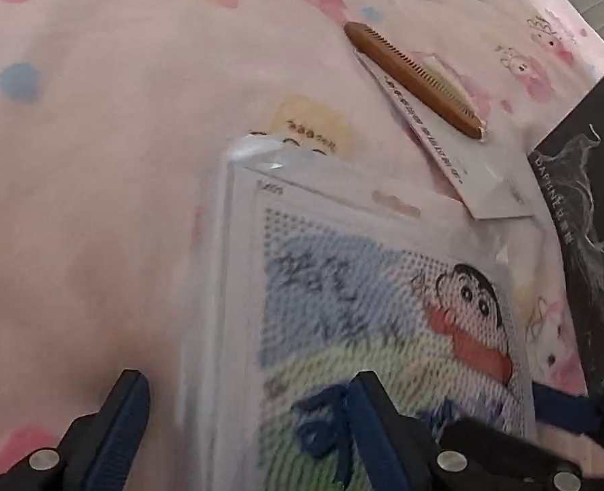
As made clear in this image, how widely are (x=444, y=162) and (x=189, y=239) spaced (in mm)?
164

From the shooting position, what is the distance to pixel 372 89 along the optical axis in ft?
0.761

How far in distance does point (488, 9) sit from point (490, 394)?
1.586ft

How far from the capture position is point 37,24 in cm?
12.5

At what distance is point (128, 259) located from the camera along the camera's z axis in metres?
0.110

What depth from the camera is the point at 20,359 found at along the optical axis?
82mm

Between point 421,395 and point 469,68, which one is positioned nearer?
point 421,395

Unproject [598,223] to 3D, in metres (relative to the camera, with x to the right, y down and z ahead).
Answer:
(0.222, -0.020, 0.250)

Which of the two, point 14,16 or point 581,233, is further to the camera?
point 581,233

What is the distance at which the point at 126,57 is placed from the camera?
142mm

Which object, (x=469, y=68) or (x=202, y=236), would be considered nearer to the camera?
(x=202, y=236)

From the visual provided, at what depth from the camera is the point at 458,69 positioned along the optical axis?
33.1cm

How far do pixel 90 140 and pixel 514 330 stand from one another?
0.206 m

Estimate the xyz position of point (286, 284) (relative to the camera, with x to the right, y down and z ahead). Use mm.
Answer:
(-5, 12, 131)

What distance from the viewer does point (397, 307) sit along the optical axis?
150mm

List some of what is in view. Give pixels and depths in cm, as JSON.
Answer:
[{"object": "bagged cartoon craft kit", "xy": [382, 319], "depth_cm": 14.4}, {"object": "black box", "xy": [593, 236], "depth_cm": 25.5}, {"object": "wooden comb", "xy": [413, 78], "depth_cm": 26.2}]

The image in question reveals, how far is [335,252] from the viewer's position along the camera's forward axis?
0.147m

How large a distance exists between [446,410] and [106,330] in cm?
12.2
